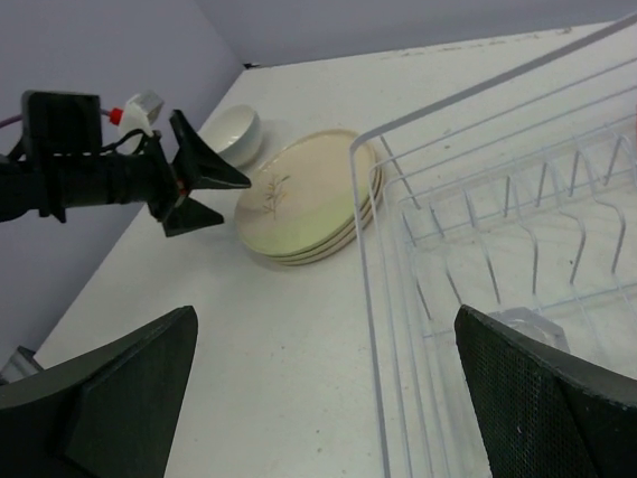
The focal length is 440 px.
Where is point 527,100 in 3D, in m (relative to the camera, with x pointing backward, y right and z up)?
(-0.521, 0.250, 0.166)

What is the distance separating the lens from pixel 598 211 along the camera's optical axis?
15.76 inches

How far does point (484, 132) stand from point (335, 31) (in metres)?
0.408

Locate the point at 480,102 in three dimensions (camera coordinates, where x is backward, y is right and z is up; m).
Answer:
(-0.558, 0.207, 0.174)

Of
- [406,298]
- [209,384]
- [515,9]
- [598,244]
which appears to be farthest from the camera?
[515,9]

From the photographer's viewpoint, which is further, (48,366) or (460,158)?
(48,366)

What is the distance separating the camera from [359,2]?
0.722 m

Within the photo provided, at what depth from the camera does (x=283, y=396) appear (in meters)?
0.457

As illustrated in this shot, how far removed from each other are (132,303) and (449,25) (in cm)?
65.4

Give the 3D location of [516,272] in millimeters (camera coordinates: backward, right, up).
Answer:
(-407, 186, -32)

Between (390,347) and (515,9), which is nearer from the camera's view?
(390,347)

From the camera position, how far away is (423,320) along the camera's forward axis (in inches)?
16.78

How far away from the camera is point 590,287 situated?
36.6 centimetres

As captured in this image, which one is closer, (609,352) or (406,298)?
(609,352)

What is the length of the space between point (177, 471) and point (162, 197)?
12.04 inches

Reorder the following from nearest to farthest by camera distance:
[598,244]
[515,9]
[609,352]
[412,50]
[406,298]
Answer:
[609,352]
[598,244]
[406,298]
[515,9]
[412,50]

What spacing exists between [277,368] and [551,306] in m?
0.282

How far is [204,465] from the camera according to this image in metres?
0.457

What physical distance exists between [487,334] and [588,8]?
61.9 cm

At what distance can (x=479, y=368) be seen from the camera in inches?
4.82

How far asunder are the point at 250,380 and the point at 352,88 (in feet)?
1.577

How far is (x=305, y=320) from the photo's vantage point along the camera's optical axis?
50.0cm

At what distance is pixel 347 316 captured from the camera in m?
0.474
